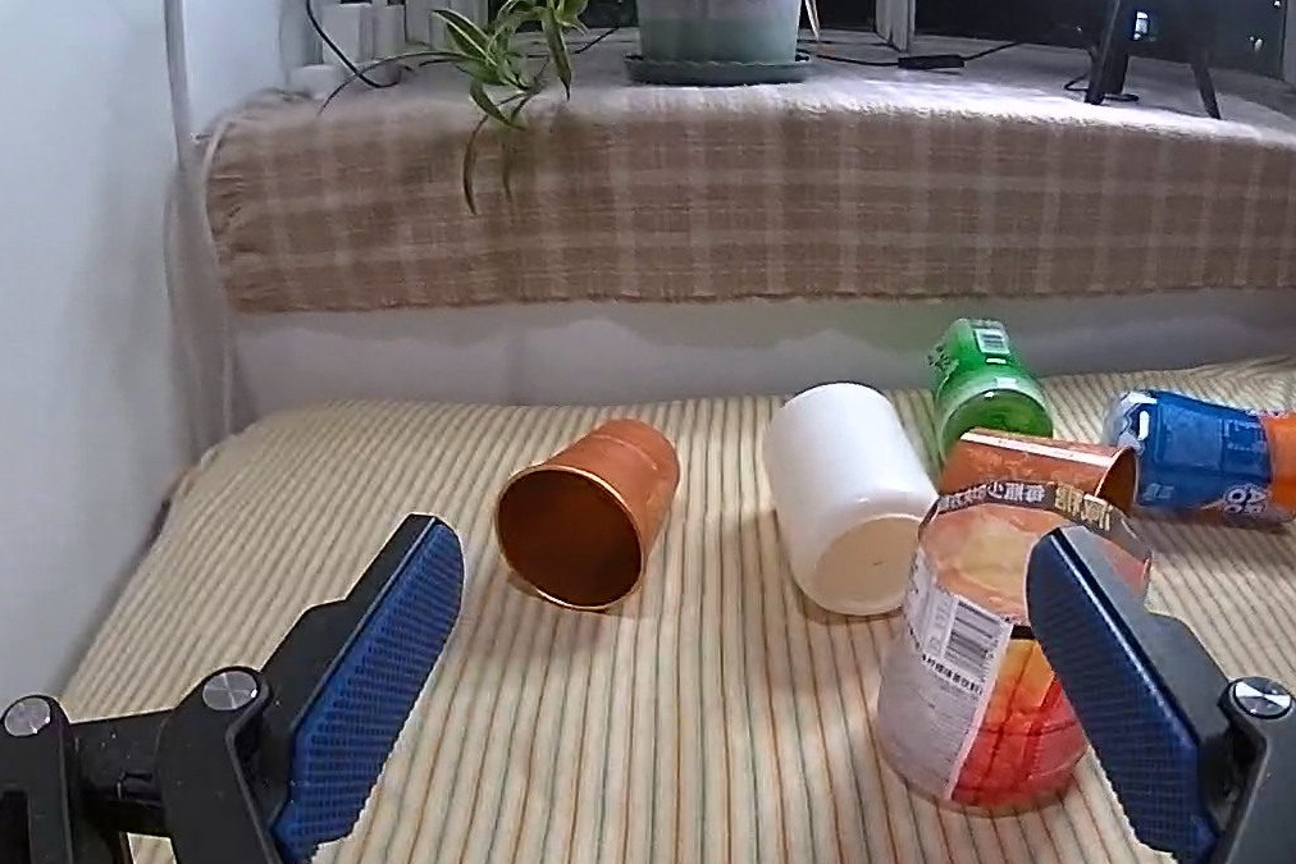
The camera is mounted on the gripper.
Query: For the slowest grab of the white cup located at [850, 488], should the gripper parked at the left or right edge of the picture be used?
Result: left
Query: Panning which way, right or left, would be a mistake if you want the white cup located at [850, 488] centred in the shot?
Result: left
